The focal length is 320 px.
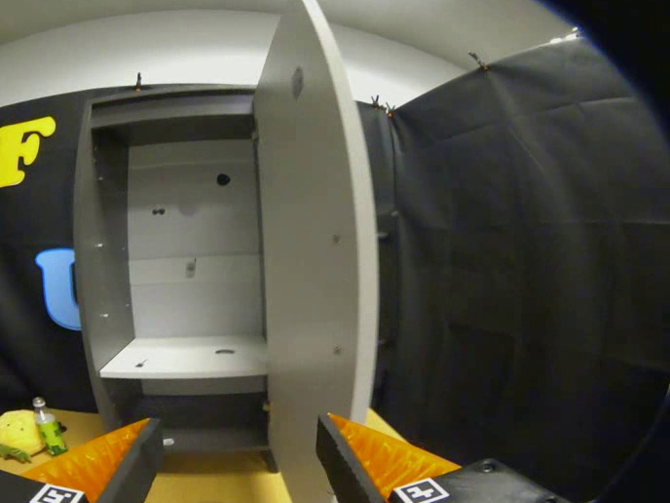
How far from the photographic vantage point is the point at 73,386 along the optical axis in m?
0.619

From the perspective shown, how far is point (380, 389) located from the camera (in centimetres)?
121.0

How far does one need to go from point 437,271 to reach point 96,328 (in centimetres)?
105.3

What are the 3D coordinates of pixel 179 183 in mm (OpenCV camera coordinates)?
(-390, -214, 745)

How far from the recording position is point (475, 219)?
0.979 metres

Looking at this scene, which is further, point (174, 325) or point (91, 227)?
point (174, 325)

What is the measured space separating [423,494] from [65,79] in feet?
4.806

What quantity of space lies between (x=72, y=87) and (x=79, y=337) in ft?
3.459

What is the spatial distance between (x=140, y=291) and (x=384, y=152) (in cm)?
107.7

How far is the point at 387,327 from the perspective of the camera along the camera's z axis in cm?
121.8

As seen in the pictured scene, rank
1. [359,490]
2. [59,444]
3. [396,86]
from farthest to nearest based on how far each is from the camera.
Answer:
[396,86] > [59,444] > [359,490]

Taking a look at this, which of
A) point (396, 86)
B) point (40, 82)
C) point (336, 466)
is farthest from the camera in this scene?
point (396, 86)

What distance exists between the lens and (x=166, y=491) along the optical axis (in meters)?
0.388

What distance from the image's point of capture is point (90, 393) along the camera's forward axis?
64.1 cm

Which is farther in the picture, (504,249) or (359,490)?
(504,249)

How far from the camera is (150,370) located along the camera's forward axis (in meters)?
0.451

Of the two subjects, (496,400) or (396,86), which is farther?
(396,86)

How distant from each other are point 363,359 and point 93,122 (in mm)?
610

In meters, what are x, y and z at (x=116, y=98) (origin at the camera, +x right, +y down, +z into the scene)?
(-0.357, -0.339, 0.415)

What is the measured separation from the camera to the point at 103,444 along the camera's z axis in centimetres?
7.9

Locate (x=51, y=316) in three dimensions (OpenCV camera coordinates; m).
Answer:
(-0.783, 0.194, 0.615)

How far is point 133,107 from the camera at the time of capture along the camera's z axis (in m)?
0.447

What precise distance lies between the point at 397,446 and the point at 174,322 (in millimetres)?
762
